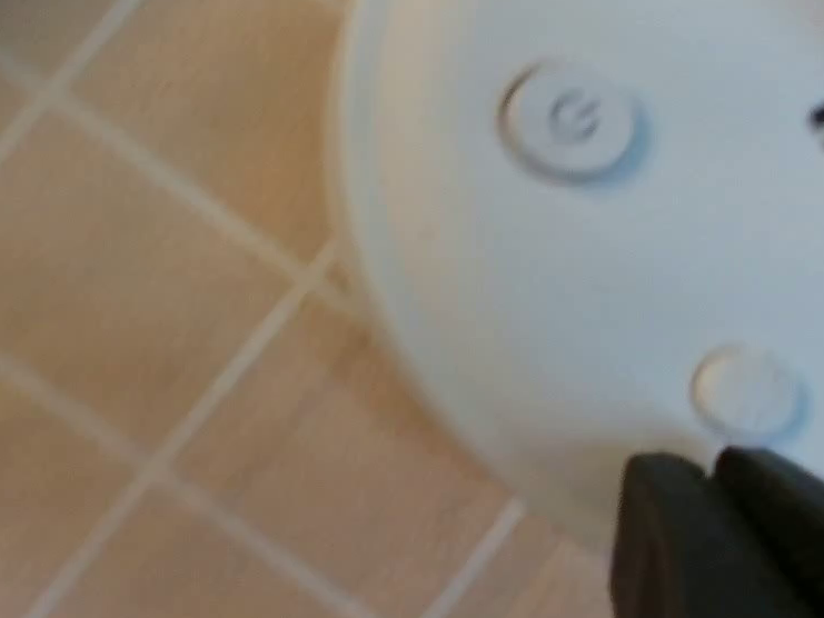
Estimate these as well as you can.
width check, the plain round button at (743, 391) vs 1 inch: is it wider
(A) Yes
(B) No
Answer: B
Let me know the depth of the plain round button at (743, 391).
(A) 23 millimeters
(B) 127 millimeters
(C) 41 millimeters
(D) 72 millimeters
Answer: B
